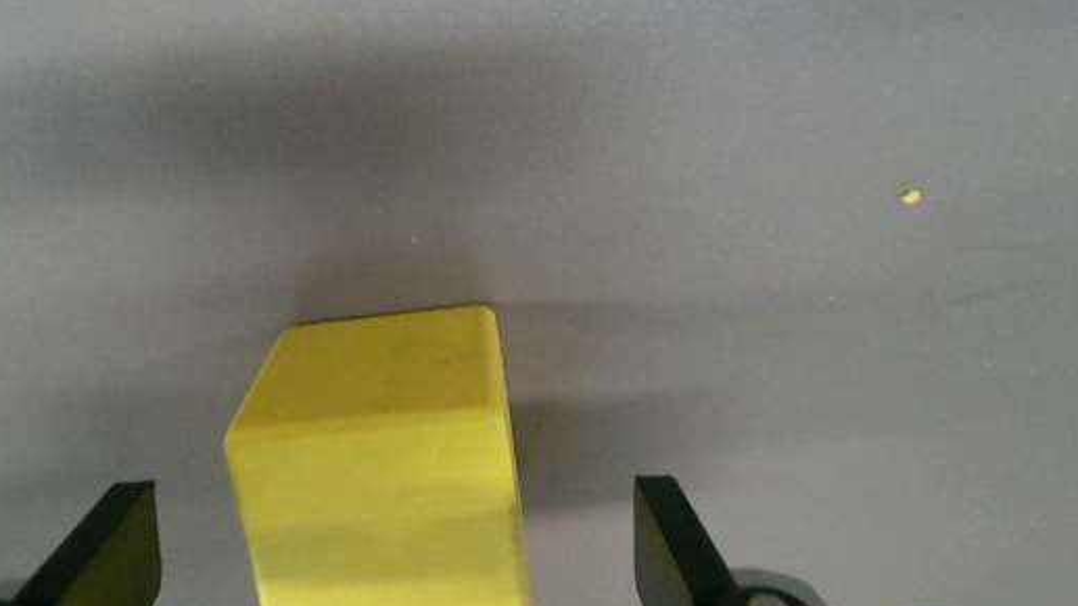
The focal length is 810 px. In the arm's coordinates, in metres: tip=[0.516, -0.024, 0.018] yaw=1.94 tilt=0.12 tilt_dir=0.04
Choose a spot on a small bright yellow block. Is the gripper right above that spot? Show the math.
Small bright yellow block: pixel (368, 437)
Going straight down, the gripper lands at: (396, 494)
Gap right in the picture ≈ -0.002 m
Gap up in the picture ≈ 0.023 m
Picture right, in the arm's axes = (cos(yaw), sin(yaw)) = (cos(1.94), sin(1.94)) = (-0.361, 0.933)
Picture up, in the arm's axes = (-sin(yaw), cos(yaw)) = (-0.933, -0.361)
Move = gap right × picture right + gap up × picture up = -0.002 × (-0.361, 0.933) + 0.023 × (-0.933, -0.361) = (-0.021, -0.010) m
New position = tip + move = (0.516, -0.024) + (-0.021, -0.010) = (0.495, -0.034) m
Length of the move = √((-0.021)² + (-0.010)²) = 0.023 m
Lined up (within 0.02 m)? 0.023 ≥ 0.02, so no
